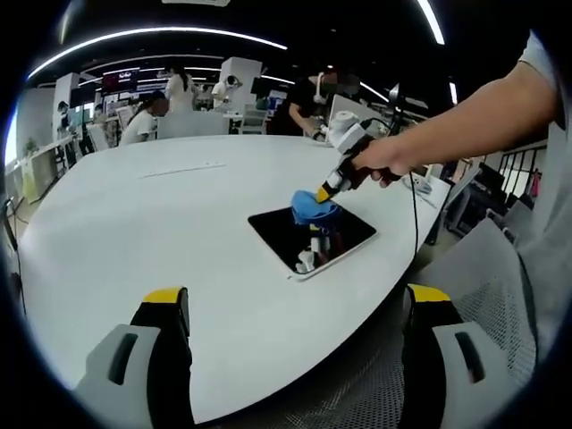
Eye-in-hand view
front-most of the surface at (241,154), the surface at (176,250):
The surface at (176,250)
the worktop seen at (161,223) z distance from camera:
30.6 cm
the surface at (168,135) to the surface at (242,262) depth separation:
65.0 cm
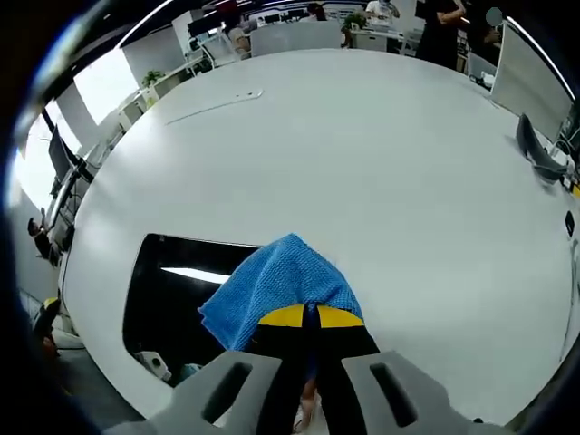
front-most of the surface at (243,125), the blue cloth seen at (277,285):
The blue cloth seen at (277,285)
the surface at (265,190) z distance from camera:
19.4 cm
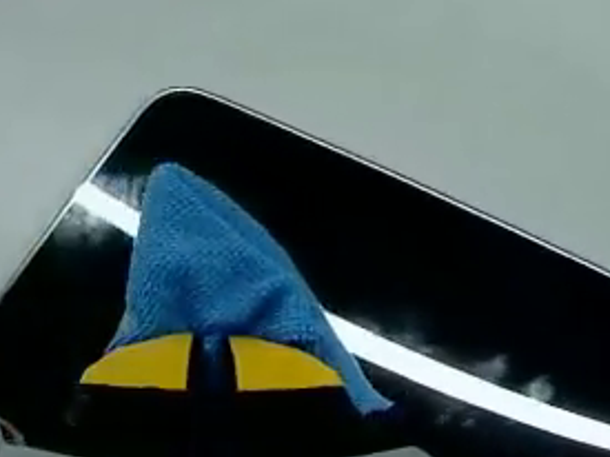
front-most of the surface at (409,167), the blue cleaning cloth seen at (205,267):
The blue cleaning cloth seen at (205,267)
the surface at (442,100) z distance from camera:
17.7 cm
